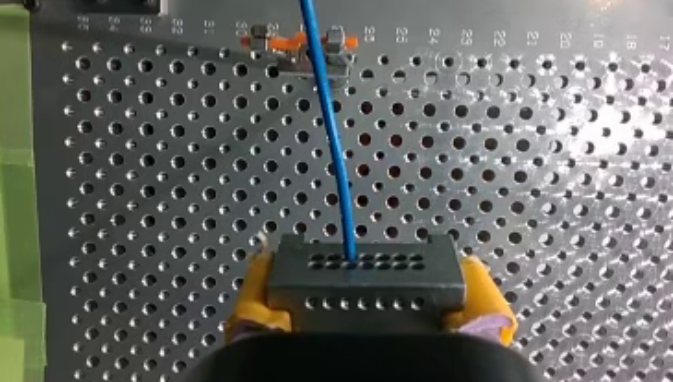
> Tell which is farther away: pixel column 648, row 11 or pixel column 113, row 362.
Pixel column 113, row 362.
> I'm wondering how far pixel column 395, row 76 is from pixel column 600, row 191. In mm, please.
149 mm.
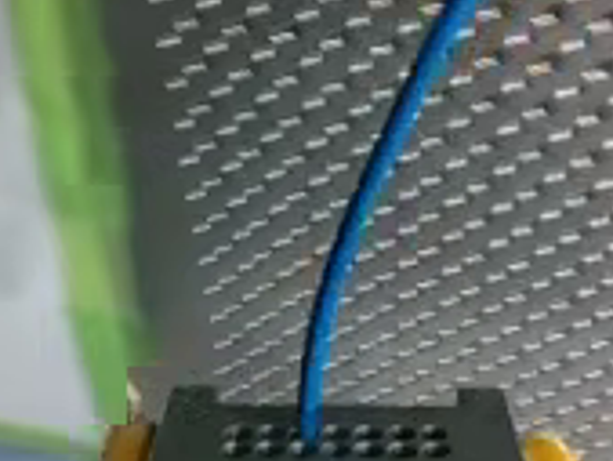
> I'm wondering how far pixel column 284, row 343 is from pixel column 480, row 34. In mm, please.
208 mm.
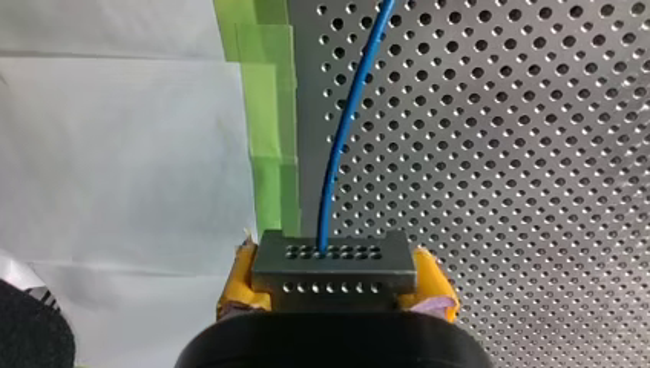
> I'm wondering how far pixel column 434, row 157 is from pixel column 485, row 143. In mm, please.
41 mm.
